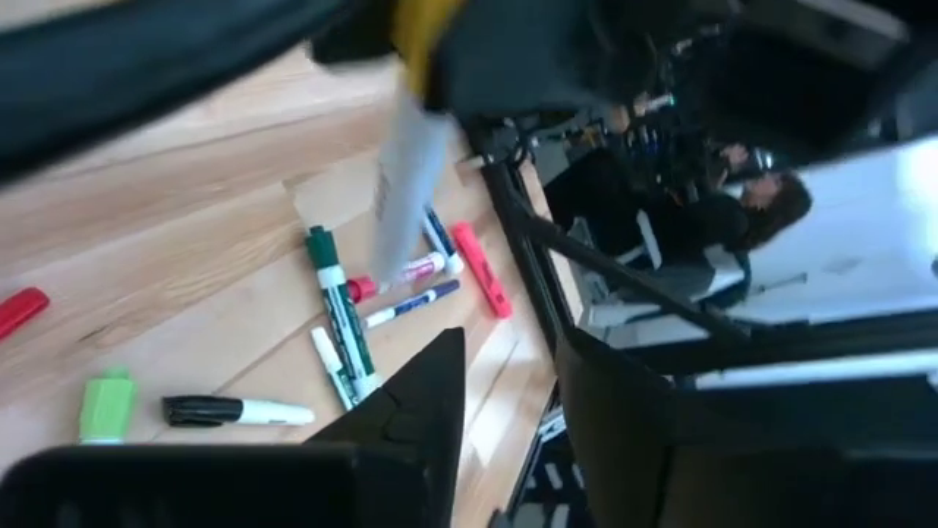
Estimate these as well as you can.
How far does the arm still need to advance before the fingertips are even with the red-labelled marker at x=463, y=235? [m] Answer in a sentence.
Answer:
For the fingertips to be even with the red-labelled marker at x=463, y=235, the arm must advance 0.370 m.
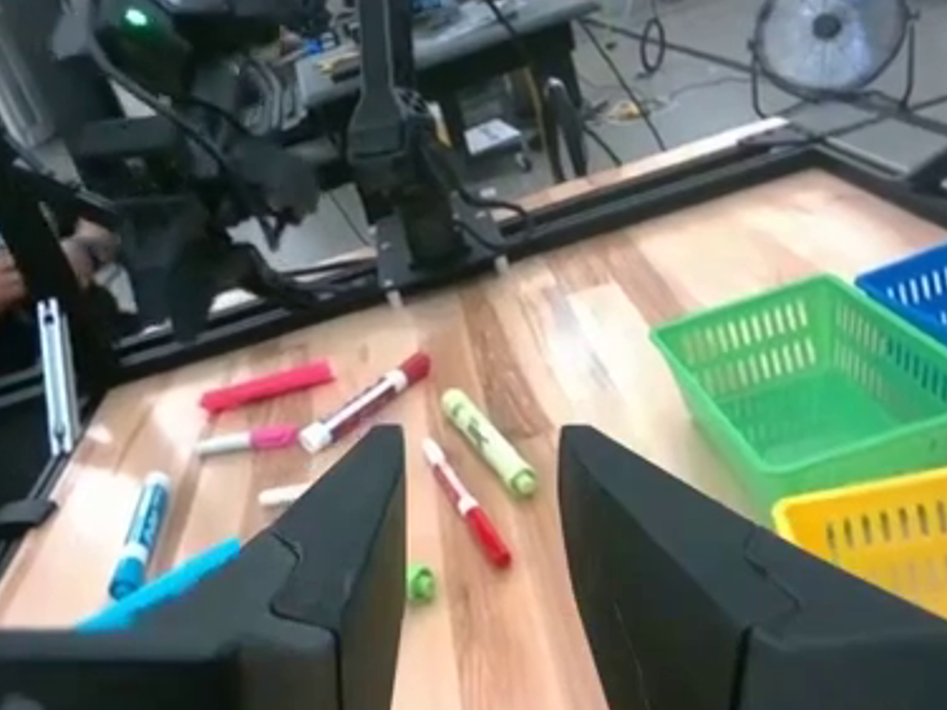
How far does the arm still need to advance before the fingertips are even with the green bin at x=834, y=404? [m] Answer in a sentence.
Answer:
For the fingertips to be even with the green bin at x=834, y=404, the arm must advance 0.316 m.
